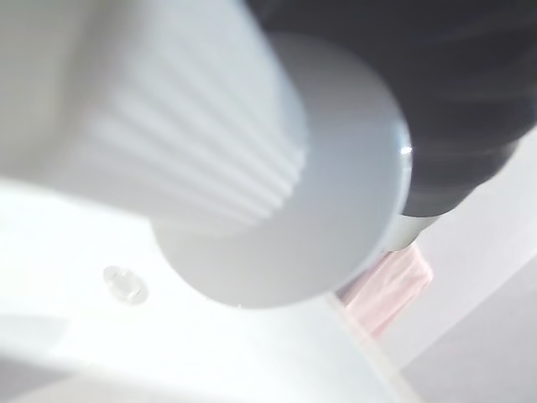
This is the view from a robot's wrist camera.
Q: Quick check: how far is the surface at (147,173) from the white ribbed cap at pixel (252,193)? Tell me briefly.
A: Approximately 3.4 cm.
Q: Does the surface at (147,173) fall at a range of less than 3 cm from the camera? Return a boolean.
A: false
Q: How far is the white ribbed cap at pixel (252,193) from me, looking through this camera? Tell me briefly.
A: Depth: 8.0 cm.
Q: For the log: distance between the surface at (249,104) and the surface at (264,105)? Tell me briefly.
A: Just about 0.6 cm.
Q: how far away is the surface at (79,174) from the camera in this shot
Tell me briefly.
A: It's 7.3 cm away.
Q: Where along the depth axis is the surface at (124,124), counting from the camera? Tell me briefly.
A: Its depth is about 6.8 cm.
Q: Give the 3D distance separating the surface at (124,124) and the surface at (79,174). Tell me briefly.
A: I'd say 2.1 cm.
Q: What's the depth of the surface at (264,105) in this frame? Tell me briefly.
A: I'd say 7.0 cm.
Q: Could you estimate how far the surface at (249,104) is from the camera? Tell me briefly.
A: The surface at (249,104) sits about 7.4 cm away.
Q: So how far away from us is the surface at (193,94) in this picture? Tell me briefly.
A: Maybe 7.4 cm.
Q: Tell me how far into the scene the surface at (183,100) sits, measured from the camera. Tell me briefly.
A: Approximately 7.3 cm.
